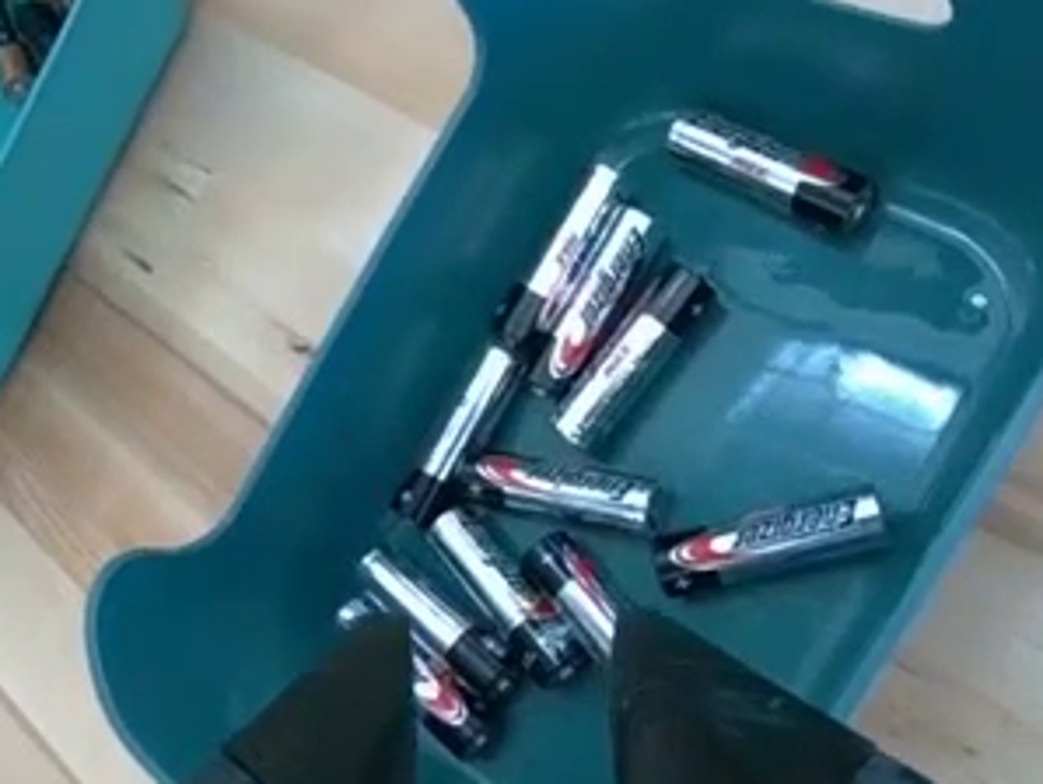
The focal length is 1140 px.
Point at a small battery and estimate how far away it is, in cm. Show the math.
Position in the image: (806, 533)
Edge pixels: (660, 572), (884, 514)
Size in pixels = √((884 - 660)² + (572 - 514)²) = 231 px
True size ≈ 4.8 cm
Distance = focal length · true size / size in pixels = 1140 · 4.8 / 231 = 23.7 cm
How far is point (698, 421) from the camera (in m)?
0.266
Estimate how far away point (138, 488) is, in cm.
35.2
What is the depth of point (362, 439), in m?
0.282
